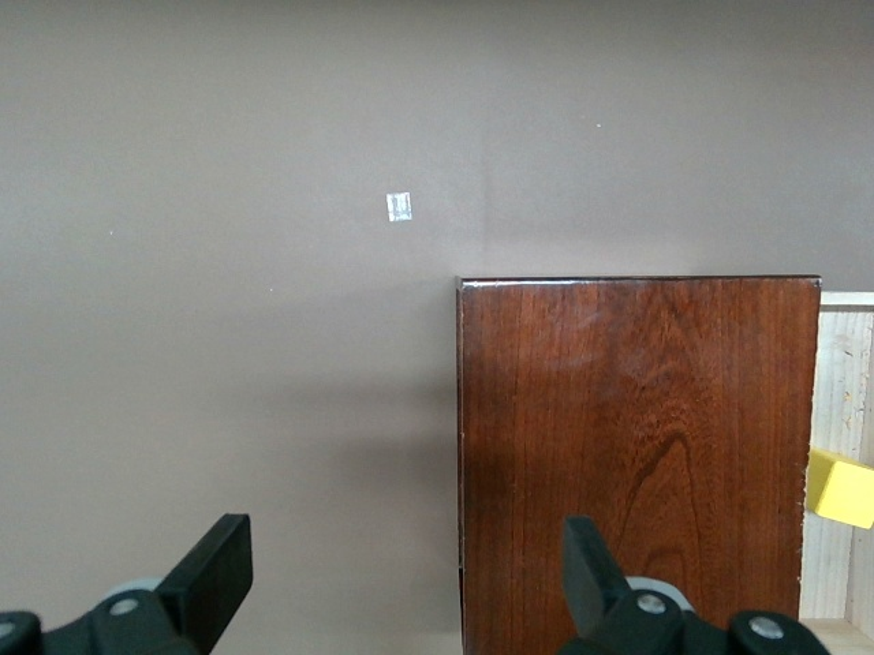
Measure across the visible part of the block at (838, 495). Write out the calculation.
Physical size ≈ 5.3 cm
Opposite edges: (832, 520), (849, 459)
Apparent size = √((849 − 832)² + (520 − 459)²) = 63 px
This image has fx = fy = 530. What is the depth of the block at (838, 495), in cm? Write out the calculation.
Distance from the camera = focal length × physical size / apparent size = 530 × 5.3 / 63 = 44.6 cm
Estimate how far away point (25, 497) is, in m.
0.598
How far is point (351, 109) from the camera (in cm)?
55.5
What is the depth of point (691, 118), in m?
0.560
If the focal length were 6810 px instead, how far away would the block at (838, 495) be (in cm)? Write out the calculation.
Distance from the camera = focal length × physical size / apparent size = 6810 × 5.3 / 63 = 572.9 cm
